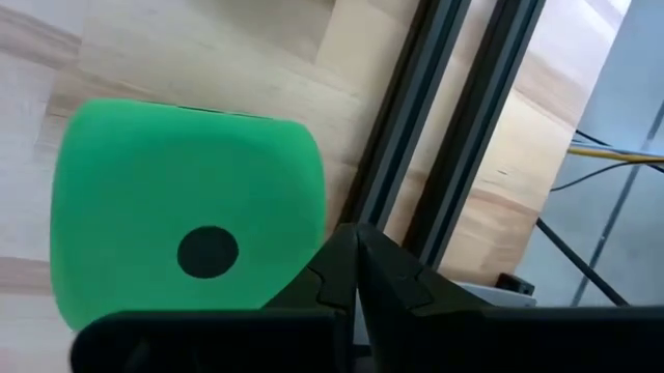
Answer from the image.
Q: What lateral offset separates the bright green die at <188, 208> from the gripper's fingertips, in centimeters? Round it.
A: 5 cm left
